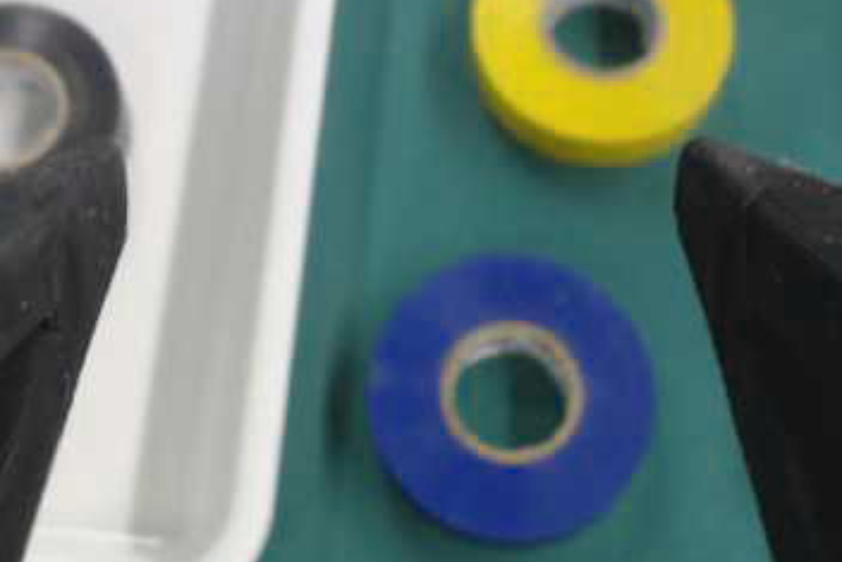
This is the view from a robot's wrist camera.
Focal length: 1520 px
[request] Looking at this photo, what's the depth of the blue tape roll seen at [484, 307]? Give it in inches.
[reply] Maybe 16.0 in.
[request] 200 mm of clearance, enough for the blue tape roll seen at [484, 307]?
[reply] yep
